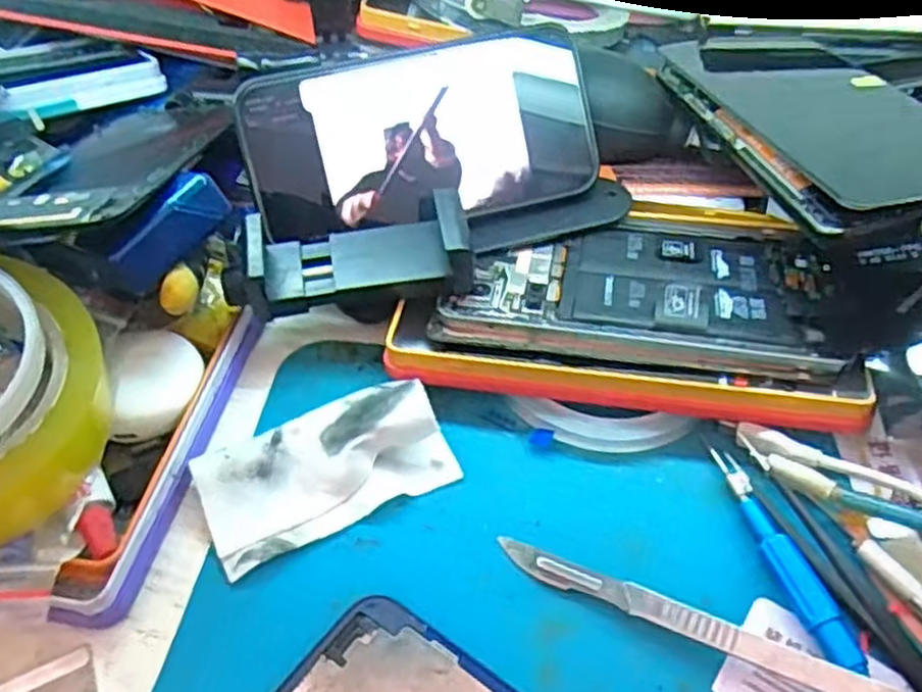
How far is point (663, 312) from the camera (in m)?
0.308
